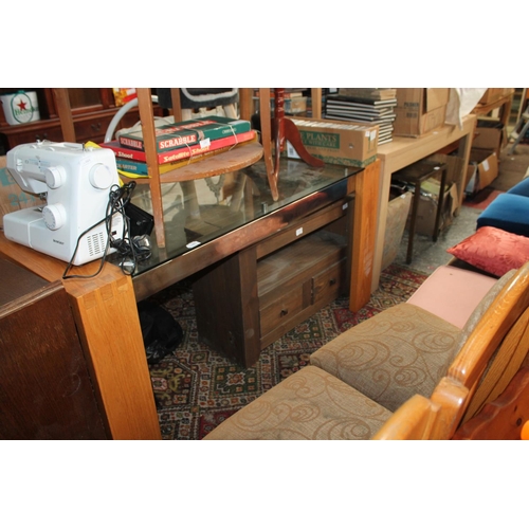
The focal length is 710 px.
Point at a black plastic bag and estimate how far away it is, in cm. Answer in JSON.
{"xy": [158, 331], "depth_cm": 268.5}
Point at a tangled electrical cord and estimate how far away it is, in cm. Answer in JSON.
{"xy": [117, 243], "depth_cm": 198.2}
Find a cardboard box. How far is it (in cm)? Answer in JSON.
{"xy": [338, 141], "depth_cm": 263.3}
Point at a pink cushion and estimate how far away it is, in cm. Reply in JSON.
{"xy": [452, 293], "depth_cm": 240.4}
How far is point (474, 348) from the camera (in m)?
1.48
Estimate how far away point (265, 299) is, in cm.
259.0
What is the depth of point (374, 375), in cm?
205.2
